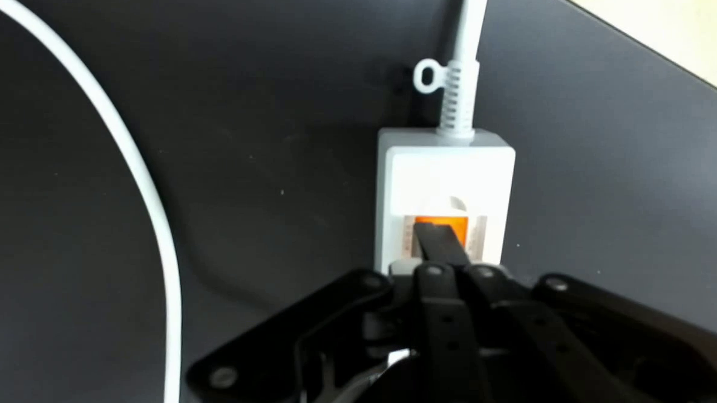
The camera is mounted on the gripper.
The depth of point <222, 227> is 22 cm.
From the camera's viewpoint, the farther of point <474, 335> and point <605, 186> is point <605, 186>.
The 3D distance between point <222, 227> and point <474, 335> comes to 15 cm.
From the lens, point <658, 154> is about 21 cm away.
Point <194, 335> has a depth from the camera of 24 cm.
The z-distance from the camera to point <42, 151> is 20 cm.
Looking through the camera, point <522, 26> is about 19 cm away.
